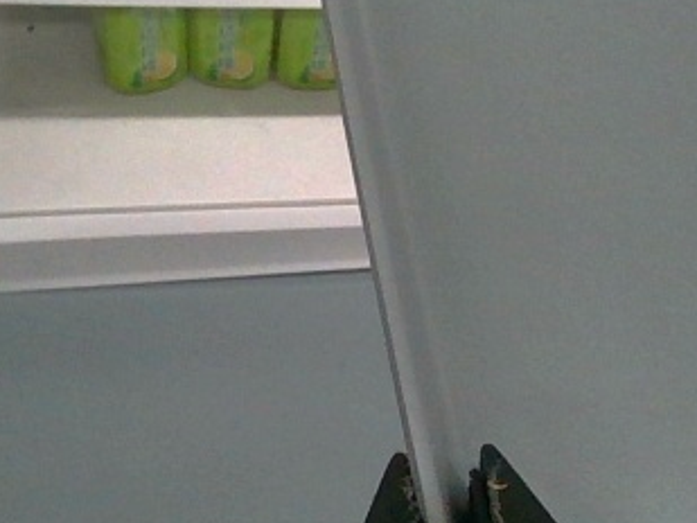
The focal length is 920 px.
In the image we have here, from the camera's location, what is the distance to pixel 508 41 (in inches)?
5.63

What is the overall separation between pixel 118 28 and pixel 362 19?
953 mm

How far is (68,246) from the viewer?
1.049 metres

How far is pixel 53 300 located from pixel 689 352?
3.543 ft

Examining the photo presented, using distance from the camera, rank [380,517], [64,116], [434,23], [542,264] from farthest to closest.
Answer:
1. [64,116]
2. [434,23]
3. [542,264]
4. [380,517]

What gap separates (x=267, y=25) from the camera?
3.494 feet

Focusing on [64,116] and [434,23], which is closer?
[434,23]

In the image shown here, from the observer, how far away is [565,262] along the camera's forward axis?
12.2 centimetres

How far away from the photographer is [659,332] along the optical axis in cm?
11.8

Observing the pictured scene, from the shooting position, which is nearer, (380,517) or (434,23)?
(380,517)

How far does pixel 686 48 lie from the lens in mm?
148

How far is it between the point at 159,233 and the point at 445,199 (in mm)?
910

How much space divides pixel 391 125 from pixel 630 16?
0.050 metres

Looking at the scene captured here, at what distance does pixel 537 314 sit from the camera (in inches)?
4.61

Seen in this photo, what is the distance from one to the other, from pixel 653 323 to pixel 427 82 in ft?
0.158

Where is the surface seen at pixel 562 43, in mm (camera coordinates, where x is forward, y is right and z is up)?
(145, 34, 35)

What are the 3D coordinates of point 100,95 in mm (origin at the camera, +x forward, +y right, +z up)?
(1098, -298, 200)

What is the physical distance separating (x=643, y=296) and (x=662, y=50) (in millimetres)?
48

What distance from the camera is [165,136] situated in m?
1.071

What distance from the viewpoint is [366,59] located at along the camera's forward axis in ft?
0.436

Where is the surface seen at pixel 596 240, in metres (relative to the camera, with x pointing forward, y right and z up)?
(0.125, 0.034, 0.003)

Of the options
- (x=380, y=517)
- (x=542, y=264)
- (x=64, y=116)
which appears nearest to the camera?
(x=380, y=517)
